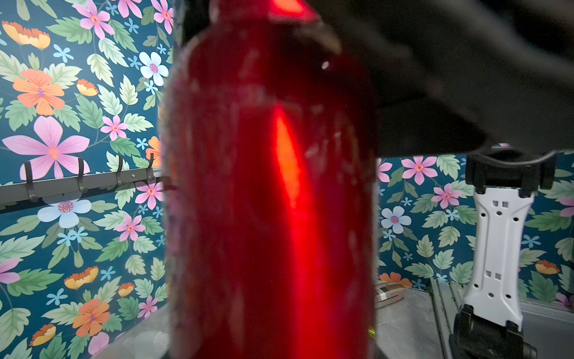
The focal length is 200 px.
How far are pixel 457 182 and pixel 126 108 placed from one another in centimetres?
93.7

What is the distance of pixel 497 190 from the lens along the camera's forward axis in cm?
30.2

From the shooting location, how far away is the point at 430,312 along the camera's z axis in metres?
0.536

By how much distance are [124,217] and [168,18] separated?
1.887 ft

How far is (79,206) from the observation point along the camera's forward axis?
0.483m

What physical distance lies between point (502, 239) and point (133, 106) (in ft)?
2.719

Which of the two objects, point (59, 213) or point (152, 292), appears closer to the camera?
point (59, 213)

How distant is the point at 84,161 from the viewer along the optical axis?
0.474m

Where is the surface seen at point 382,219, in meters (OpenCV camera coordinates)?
(0.348, 0.119, 0.661)

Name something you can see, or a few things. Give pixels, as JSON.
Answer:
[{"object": "red spray bottle", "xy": [273, 187]}]

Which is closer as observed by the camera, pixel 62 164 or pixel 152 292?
pixel 62 164

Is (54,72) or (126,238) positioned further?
(126,238)

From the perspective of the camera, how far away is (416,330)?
492 millimetres

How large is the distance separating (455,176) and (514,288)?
353mm

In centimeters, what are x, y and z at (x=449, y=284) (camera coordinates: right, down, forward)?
(52.4, 29.6, 60.7)

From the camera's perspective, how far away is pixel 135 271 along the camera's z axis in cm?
58.4

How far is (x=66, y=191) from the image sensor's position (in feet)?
1.428

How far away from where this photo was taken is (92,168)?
0.489 metres
